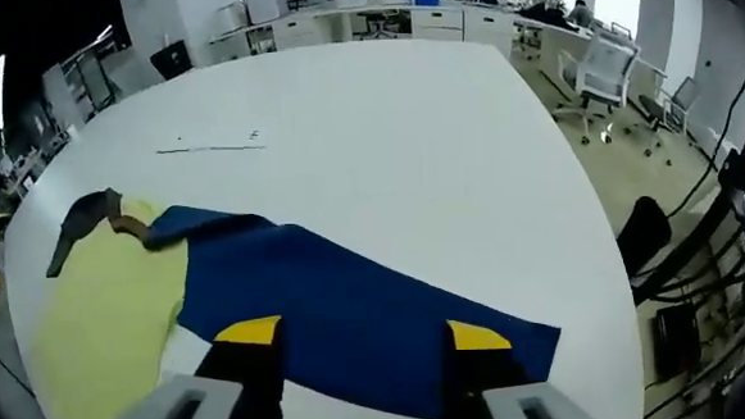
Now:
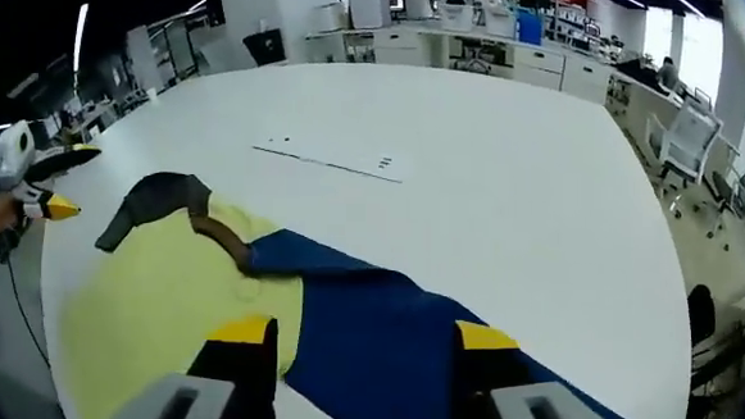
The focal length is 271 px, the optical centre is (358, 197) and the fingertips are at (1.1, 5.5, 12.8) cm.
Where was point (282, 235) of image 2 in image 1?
[174, 210]
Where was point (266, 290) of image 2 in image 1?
[167, 258]
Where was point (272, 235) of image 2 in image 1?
[165, 212]
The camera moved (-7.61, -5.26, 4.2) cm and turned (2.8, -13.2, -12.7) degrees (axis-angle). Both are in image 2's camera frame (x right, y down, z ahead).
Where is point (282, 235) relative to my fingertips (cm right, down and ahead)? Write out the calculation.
Same point in image 1: (174, 210)
Lens distortion: too large to triangulate
Depth: about 28.1 cm
Right of the camera: about -8.2 cm
Down from the camera: about 4.1 cm
Offset = (right, down, depth) - fingertips = (-8.2, 4.1, 28.1) - (1.1, 5.5, 12.8) = (-9.3, -1.4, 15.3) cm
Would the fingertips close on that exact spot? no
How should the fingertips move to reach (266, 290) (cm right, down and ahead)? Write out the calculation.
Same point in image 1: (167, 258)
Lens distortion: too large to triangulate
Depth: about 23.8 cm
Right of the camera: about -8.9 cm
Down from the camera: about 8.9 cm
Offset = (right, down, depth) - fingertips = (-8.9, 8.9, 23.8) - (1.1, 5.5, 12.8) = (-10.0, 3.4, 11.0) cm
Would the fingertips close on that exact spot? no
